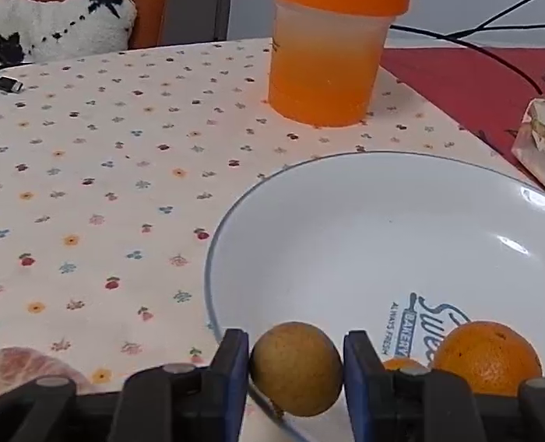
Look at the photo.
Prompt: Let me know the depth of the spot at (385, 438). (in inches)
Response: 4.0 in

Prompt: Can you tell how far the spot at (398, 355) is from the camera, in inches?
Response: 9.0 in

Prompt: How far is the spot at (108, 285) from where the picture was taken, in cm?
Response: 25.0 cm

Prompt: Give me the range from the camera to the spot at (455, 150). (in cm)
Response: 38.3 cm

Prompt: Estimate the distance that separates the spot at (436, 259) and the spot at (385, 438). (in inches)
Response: 7.3 in

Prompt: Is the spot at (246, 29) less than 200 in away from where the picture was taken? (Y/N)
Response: Y

